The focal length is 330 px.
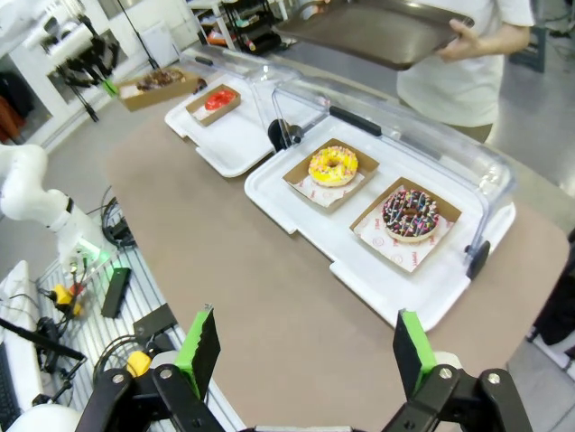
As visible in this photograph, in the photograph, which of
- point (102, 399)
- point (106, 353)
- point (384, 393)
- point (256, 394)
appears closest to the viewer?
point (102, 399)

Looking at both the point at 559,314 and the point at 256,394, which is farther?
the point at 559,314

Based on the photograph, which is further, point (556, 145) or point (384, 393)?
point (556, 145)

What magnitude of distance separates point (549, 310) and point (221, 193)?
115.8cm

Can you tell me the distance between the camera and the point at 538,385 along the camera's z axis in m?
0.90

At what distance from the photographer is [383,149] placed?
638 mm

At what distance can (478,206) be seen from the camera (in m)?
0.50

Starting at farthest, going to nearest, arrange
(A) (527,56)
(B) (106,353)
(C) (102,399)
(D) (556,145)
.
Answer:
(A) (527,56) → (D) (556,145) → (B) (106,353) → (C) (102,399)

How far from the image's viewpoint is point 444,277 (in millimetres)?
449

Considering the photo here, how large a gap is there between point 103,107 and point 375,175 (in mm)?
4152

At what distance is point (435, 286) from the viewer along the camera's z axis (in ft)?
1.46

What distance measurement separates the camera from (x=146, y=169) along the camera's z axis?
856 millimetres

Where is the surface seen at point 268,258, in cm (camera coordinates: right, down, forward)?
(-3.3, 7.4, 57.3)

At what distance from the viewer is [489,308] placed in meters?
0.41

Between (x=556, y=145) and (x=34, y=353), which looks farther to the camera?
(x=556, y=145)

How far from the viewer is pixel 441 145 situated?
382mm

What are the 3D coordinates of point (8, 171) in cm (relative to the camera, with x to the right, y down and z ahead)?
(-71.0, -11.9, 61.0)

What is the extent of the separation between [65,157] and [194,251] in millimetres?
3533

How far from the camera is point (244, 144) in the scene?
0.78 metres

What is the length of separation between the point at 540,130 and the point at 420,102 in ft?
5.12

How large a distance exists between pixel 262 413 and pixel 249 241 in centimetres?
30.7

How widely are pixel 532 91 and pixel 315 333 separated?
2.54 meters

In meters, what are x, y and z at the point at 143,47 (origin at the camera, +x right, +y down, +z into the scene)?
(-1.793, -2.117, 3.453)
